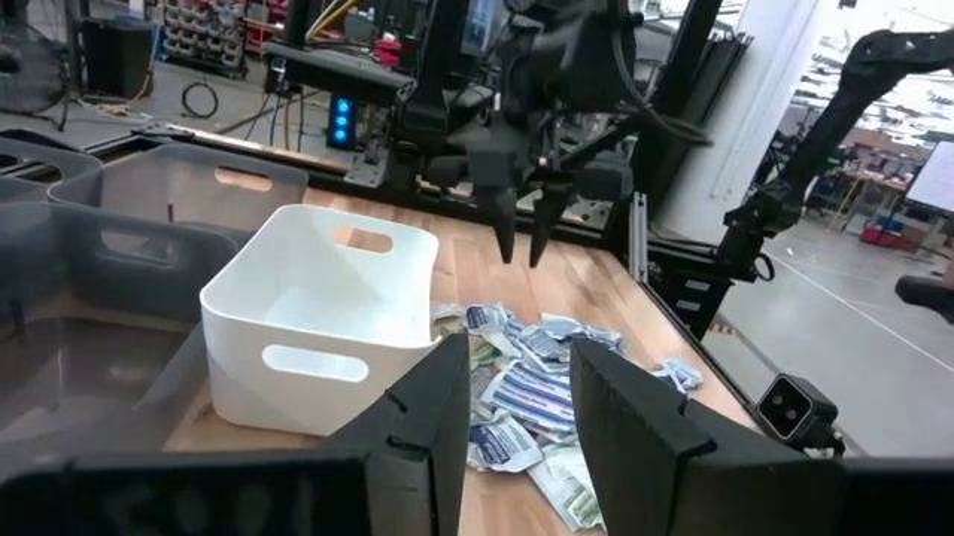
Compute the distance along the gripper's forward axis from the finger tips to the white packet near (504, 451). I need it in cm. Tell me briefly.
The white packet near (504, 451): 17 cm.
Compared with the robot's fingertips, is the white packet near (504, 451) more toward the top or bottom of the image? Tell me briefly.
The white packet near (504, 451) is closer to the bottom edge than the robot's fingertips.
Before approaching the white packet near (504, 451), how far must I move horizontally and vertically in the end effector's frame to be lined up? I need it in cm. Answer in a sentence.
Aligning the claw with the white packet near (504, 451) in the gripper frame takes 1 cm to the right and 17 cm down.
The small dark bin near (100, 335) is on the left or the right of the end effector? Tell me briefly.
Left, as far as I can tell.
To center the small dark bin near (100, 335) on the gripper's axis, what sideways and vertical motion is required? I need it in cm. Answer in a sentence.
Move 29 cm to the left and 11 cm down.
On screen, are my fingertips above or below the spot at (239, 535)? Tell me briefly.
In the picture, the fingertips are above the spot at (239, 535).
